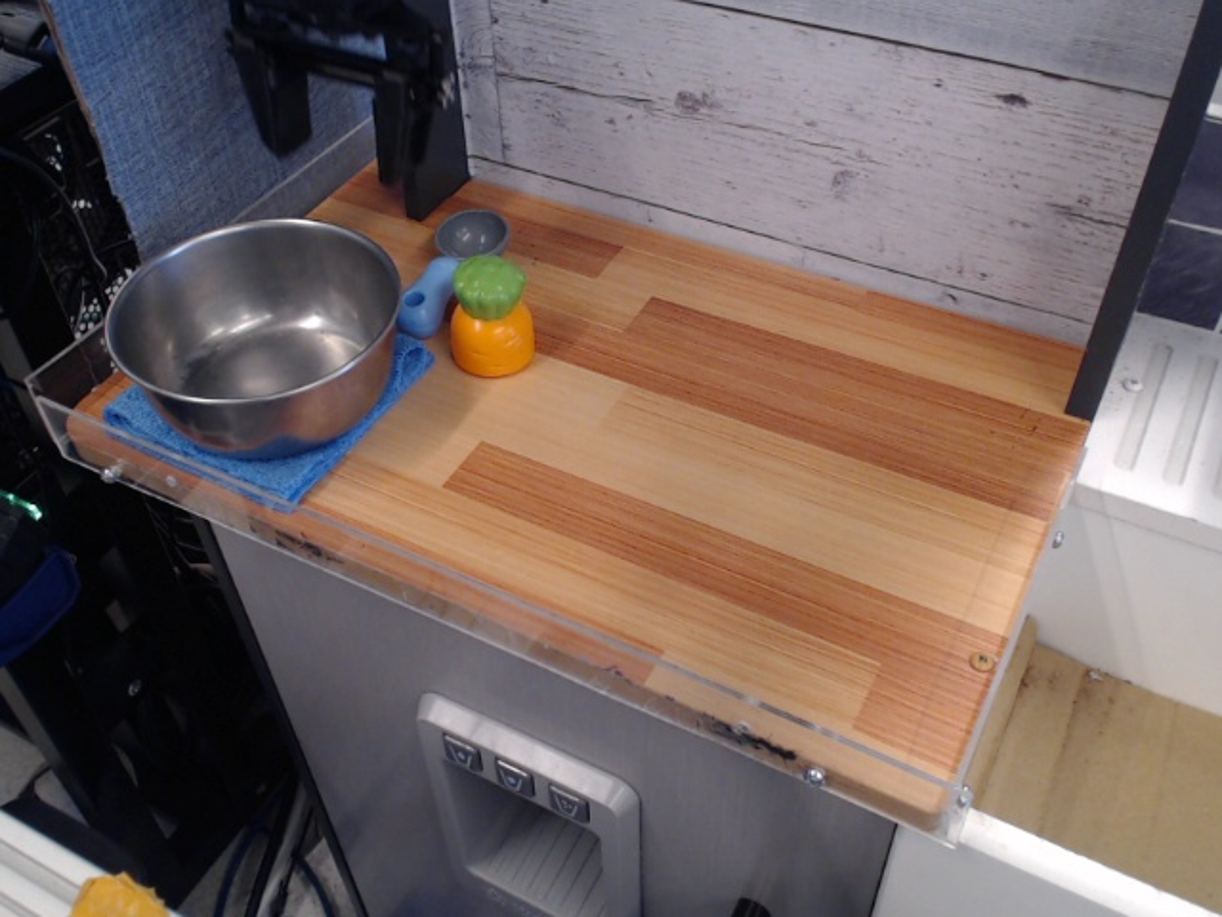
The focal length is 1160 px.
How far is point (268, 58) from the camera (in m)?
0.474
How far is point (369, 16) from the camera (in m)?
0.459
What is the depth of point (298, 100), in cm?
50.3
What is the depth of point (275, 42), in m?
0.478
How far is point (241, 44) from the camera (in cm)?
47.1
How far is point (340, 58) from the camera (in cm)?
47.1
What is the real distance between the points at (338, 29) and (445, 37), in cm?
4.2
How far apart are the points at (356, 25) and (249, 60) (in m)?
0.054
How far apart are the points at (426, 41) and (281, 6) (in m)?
0.064
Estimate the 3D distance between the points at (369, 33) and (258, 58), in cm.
5.4
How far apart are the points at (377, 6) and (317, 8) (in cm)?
2.6
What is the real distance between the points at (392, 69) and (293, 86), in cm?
6.3
